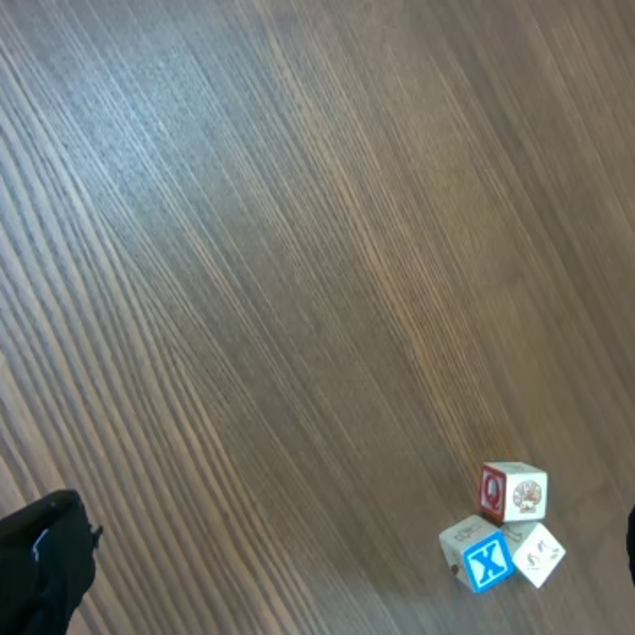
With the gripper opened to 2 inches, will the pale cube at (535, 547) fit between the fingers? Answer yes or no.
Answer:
Yes
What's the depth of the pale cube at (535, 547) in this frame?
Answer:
14.0 inches
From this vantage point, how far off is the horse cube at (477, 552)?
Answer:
13.4 inches
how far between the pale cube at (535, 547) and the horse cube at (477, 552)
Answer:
1.7 inches
